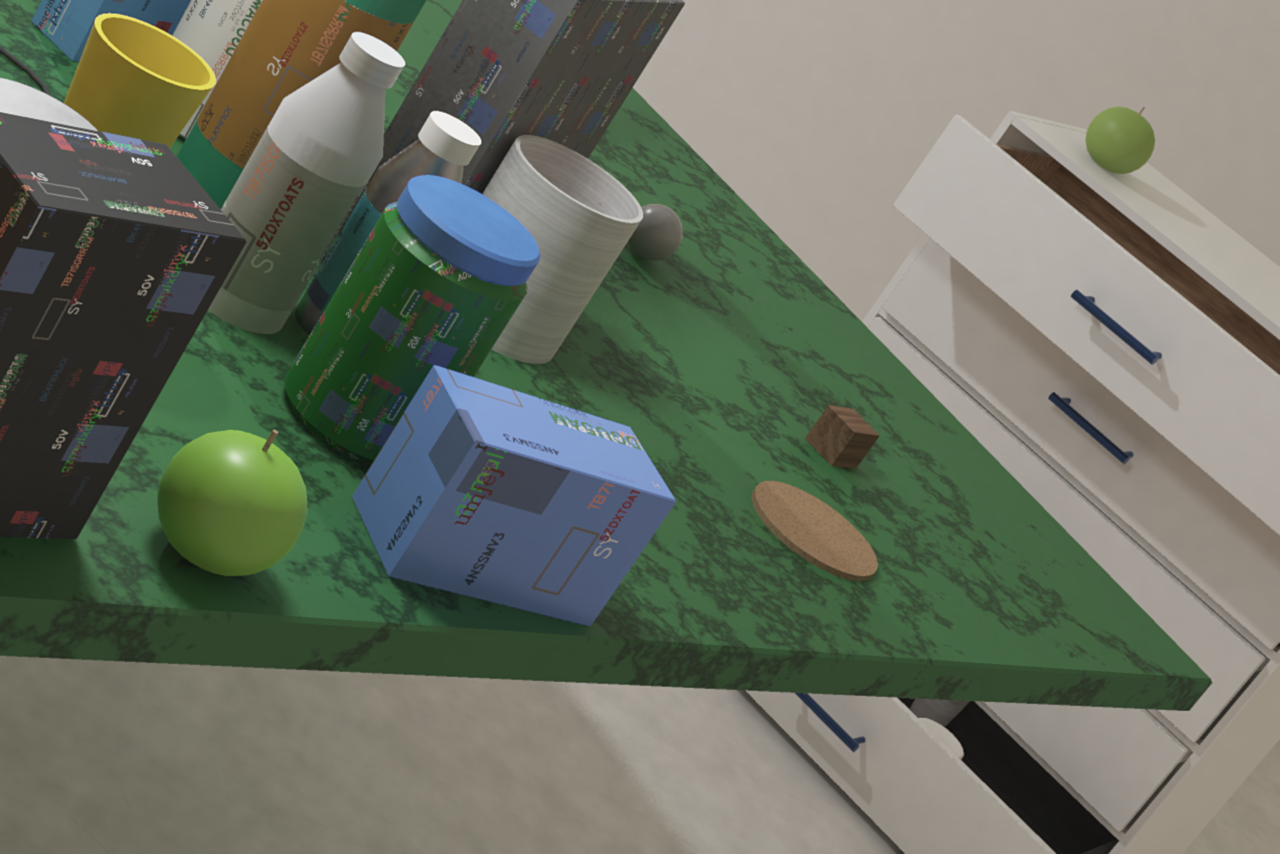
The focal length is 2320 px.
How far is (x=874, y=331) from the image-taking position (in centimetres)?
283.5

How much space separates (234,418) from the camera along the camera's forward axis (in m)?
1.107

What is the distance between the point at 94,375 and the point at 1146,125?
6.722 feet

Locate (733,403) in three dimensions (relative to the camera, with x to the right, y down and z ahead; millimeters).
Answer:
(60, -15, 1500)

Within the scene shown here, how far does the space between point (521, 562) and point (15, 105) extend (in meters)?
0.308

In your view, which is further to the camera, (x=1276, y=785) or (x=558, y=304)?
(x=1276, y=785)

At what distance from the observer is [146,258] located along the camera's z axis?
0.864 metres

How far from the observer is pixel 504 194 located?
1.331 m

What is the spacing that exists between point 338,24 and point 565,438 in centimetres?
28.4

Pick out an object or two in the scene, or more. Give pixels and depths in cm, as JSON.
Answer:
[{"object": "mug", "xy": [560, 238], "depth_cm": 132.2}, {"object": "cube", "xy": [842, 437], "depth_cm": 150.0}]

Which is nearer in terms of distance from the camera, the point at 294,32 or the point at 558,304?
the point at 294,32

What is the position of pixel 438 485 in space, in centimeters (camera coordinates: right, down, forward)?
(-9.1, 2.6, 104.8)

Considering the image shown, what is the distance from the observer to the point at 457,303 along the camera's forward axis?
1100mm

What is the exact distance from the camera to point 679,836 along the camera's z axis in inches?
95.75

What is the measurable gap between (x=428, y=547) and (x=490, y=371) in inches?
10.91

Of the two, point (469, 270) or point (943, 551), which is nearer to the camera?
point (469, 270)

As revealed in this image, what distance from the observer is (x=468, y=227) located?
1106 millimetres

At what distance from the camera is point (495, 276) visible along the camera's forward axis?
1.102m
